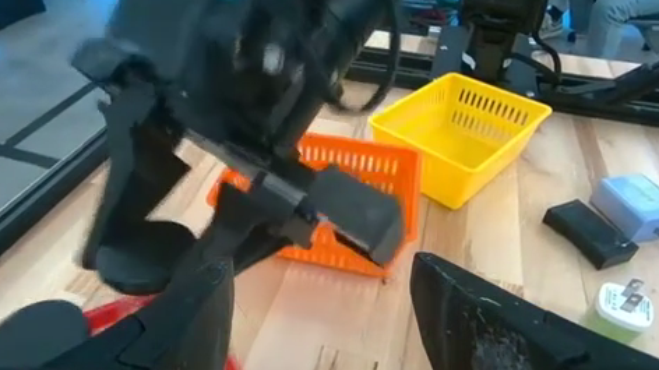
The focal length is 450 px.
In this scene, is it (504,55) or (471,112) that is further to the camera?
(504,55)

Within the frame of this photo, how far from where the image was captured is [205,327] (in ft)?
0.255

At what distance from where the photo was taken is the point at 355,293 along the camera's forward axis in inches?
13.42

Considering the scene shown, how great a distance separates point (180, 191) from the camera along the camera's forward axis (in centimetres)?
41.9

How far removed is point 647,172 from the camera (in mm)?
483

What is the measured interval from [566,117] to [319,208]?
49.2 cm

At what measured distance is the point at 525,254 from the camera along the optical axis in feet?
1.259

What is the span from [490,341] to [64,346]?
178 millimetres

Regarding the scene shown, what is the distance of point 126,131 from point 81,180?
26.8 centimetres

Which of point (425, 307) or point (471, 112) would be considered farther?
point (471, 112)

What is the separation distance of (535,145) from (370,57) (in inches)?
9.82

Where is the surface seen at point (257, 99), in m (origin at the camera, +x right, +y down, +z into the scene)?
(-0.029, -0.034, 0.179)

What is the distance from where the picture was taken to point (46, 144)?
190.0 centimetres

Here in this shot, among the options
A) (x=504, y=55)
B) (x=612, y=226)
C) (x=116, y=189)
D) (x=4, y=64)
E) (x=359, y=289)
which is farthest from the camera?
(x=4, y=64)

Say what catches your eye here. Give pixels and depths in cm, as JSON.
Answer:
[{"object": "roll", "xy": [137, 236], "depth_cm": 21.3}]

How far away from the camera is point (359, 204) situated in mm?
168

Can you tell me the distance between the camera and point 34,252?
350mm

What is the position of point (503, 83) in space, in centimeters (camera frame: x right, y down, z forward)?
(20.7, -12.2, 56.6)
